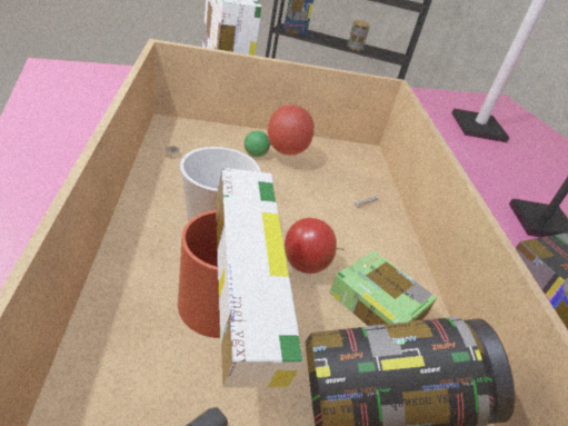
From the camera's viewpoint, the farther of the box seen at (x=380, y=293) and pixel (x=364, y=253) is pixel (x=364, y=253).
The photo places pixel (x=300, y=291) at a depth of 49.1 centimeters.
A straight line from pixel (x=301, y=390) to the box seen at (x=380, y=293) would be 13.1 centimeters long.
